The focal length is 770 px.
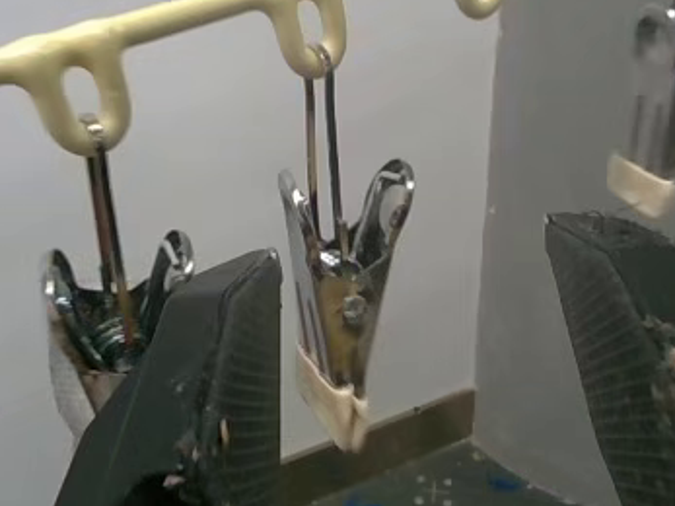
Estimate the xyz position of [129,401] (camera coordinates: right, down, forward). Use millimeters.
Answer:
(-19, 14, 73)

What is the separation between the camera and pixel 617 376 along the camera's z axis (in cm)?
7.9

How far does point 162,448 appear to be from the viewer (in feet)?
0.222

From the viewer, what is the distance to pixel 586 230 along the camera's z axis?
0.093m

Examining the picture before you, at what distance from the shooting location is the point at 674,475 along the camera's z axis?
6.8cm

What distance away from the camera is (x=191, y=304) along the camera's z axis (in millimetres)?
85

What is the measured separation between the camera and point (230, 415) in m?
0.074

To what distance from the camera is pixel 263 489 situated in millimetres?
81

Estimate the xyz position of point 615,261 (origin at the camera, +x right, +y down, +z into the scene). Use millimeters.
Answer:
(30, 1, 82)

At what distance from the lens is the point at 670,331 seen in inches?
2.80

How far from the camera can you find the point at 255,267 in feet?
0.322

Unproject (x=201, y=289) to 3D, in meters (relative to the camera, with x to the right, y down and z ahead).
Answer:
(-0.016, 0.004, 0.089)
